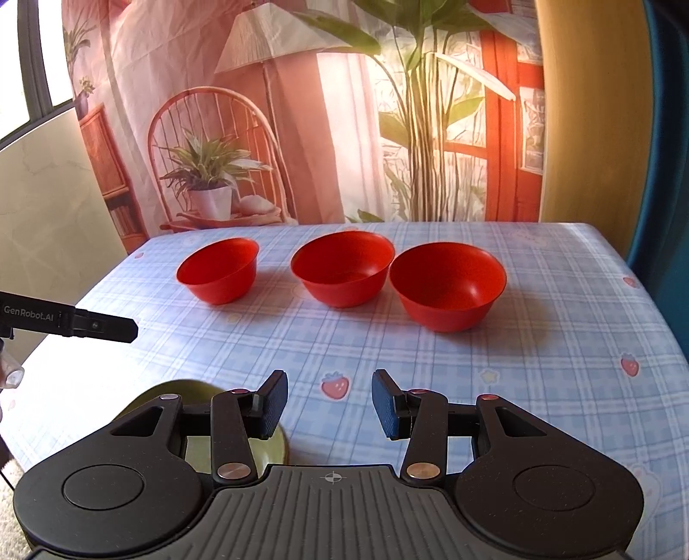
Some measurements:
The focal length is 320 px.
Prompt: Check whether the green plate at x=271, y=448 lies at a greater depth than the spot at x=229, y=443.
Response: Yes.

